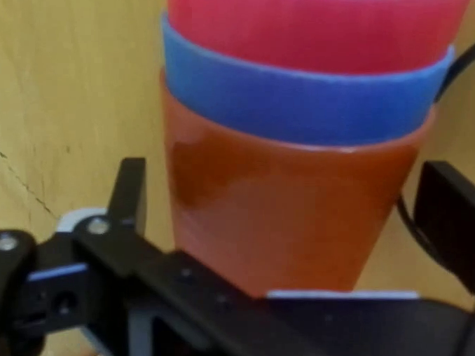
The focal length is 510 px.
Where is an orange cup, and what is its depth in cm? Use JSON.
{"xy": [281, 204], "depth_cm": 13.3}
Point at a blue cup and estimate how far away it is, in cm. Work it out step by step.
Location: (281, 104)
Edges: (165, 72), (432, 102)
Size in pixels = √((432 - 165)² + (102 - 72)²) = 269 px
True size ≈ 6.8 cm
Depth = focal length · true size / size in pixels = 510 · 6.8 / 269 = 12.9 cm
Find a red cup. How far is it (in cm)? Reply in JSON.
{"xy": [303, 3], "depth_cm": 10.6}
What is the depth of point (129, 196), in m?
0.13
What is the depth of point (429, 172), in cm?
15.5
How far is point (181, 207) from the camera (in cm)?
15.7
